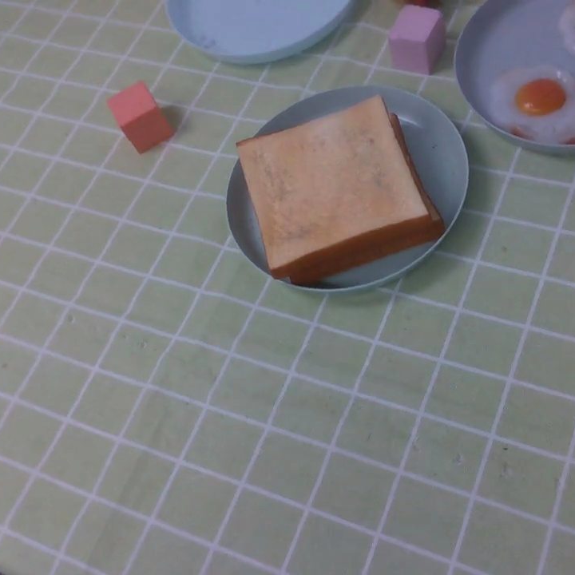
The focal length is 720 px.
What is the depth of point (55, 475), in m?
0.500
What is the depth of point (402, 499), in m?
0.448
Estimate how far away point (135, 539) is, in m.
0.469
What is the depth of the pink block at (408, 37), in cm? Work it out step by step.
True span ~ 4.7 cm
Edge pixels: (389, 34), (444, 44)
Span in pixels = sqrt((444 - 389)**2 + (44 - 34)**2) = 56 px
Depth = focal length * true span / span in pixels = 720 * 4.7 / 56 = 60.4 cm
